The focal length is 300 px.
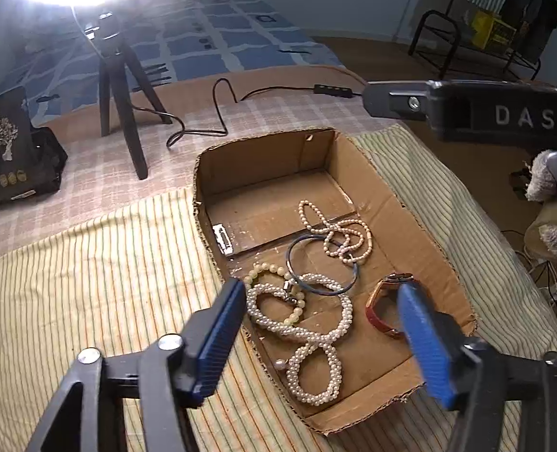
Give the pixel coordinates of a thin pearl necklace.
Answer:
(344,237)

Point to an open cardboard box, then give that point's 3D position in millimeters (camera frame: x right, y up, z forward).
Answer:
(420, 237), at (130, -11, 251)

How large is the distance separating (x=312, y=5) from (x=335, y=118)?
1.481 m

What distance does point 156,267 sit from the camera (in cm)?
27.1

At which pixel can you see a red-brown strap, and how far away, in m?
[384, 304], 0.261 m

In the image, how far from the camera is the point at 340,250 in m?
0.290

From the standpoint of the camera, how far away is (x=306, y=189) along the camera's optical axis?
0.335 m

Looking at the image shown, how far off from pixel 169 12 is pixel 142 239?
93.7 centimetres

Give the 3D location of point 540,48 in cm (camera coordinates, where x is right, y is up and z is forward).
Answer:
(205.4, 142.7, 131.6)

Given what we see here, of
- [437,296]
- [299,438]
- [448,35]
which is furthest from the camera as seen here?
[448,35]

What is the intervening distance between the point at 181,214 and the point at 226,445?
0.230m

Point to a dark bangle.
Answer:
(319, 266)

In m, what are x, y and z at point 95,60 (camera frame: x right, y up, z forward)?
(-0.485, 0.399, 0.554)

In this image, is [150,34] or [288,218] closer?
[288,218]

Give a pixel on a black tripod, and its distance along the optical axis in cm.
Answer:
[120, 98], 28.5 cm

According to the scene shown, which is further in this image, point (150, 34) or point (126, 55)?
point (150, 34)

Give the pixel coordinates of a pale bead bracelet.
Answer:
(271, 284)

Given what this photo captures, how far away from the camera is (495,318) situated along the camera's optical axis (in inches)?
10.24

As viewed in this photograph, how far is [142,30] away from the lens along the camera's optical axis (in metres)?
0.685

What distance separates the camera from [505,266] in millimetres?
294

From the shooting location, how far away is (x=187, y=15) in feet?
2.551

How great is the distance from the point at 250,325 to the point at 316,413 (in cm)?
9.0

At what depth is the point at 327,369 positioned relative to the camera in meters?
0.224
